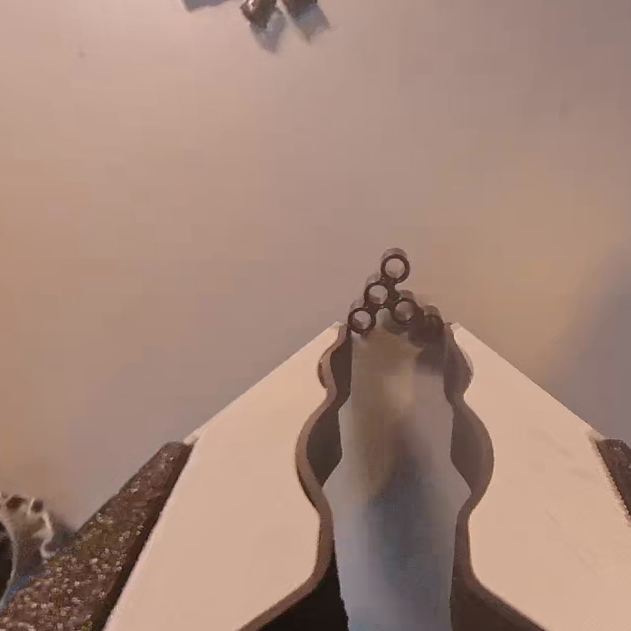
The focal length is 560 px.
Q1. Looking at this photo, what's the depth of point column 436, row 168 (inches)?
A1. 6.2 inches

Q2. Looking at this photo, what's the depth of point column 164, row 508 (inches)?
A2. 3.3 inches

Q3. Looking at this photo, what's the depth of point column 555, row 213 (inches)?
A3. 5.9 inches

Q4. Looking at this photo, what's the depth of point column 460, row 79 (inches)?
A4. 6.2 inches

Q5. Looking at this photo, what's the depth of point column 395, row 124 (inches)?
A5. 6.3 inches

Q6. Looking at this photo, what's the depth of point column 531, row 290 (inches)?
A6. 5.9 inches

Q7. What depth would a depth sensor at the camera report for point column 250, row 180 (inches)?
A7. 6.5 inches

